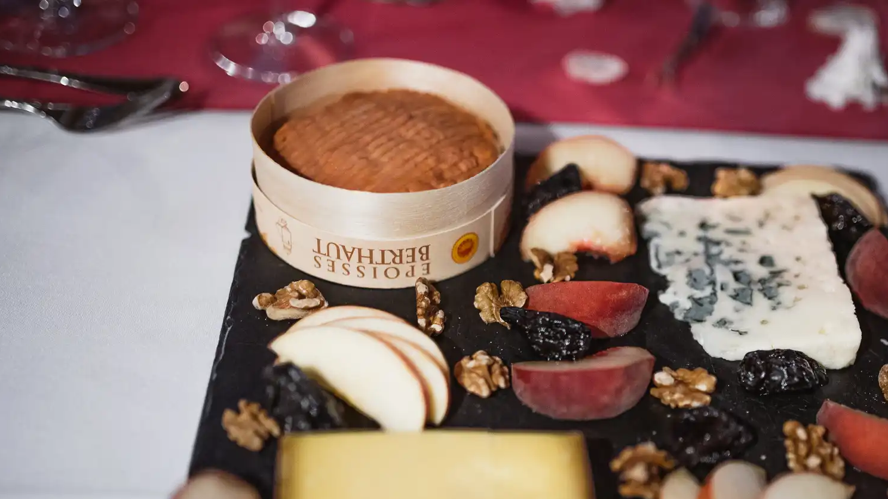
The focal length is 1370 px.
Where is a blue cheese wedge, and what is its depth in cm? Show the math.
Position in the image: (751, 274)
Endpoints: (637, 208), (861, 338)
Span in the image = sqrt((861 - 637)**2 + (338 - 208)**2) = 259 px
Physical span ~ 10.8 cm
Depth = focal length * physical span / span in the image = 1370 * 10.8 / 259 = 57.1 cm
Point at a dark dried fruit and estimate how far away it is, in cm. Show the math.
Position in the image: (706, 436)
Endpoints: (663, 435), (753, 437)
Span in the image = sqrt((753 - 663)**2 + (437 - 435)**2) = 90 px
Physical span ~ 3.3 cm
Depth = focal length * physical span / span in the image = 1370 * 3.3 / 90 = 50.2 cm
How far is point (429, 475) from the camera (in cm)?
45.4
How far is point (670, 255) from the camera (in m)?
0.579
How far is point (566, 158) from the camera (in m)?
0.617
